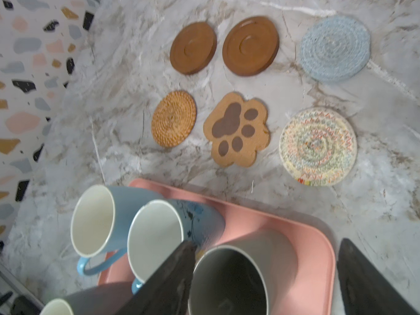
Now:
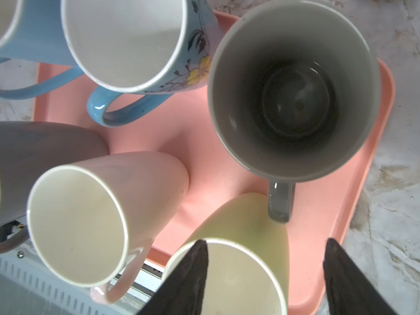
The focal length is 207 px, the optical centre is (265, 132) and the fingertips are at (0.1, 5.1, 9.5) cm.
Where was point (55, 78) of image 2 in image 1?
[115, 255]
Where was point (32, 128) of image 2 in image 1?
[98, 291]
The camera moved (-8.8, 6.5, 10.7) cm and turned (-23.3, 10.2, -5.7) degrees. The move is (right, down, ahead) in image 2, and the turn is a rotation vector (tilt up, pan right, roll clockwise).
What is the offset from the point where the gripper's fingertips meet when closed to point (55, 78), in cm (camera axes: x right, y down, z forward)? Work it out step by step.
Same point in image 1: (115, 255)
Lens distortion: small, but non-square pixels can throw off triangulation
Depth by eye ≈ 19.7 cm
Right of the camera ≈ -20.0 cm
Down from the camera ≈ -4.8 cm
From the fingertips = (right, down, depth) − fingertips = (-20.0, -4.8, 19.7) − (0.1, 5.1, 9.5) = (-20.1, -9.9, 10.2) cm
Is that point where the fingertips would close? no
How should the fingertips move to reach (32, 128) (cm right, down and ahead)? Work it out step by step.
Same point in image 1: (98, 291)
Lens distortion: small, but non-square pixels can throw off triangulation
Depth by eye ≈ 18.7 cm
Right of the camera ≈ -21.2 cm
Down from the camera ≈ -0.4 cm
From the fingertips = (right, down, depth) − fingertips = (-21.2, -0.4, 18.7) − (0.1, 5.1, 9.5) = (-21.3, -5.5, 9.2) cm
Is that point where the fingertips would close? no
